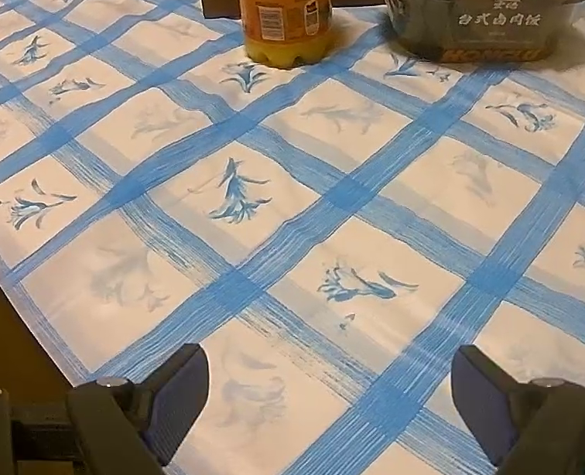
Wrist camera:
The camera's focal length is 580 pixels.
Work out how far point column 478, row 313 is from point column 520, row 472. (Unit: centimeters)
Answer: 27 cm
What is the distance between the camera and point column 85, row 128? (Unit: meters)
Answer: 0.47 m
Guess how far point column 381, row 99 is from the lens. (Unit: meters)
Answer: 0.47 m
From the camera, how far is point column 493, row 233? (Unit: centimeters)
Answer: 37 cm
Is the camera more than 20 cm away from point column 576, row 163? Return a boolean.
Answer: true
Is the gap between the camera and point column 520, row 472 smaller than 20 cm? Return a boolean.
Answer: true
